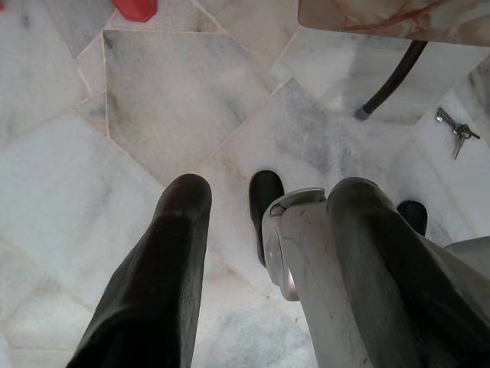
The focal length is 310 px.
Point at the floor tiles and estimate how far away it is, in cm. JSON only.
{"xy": [152, 100], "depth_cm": 62.7}
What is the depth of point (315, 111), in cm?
64.0
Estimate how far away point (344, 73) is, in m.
0.640
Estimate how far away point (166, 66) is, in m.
0.625
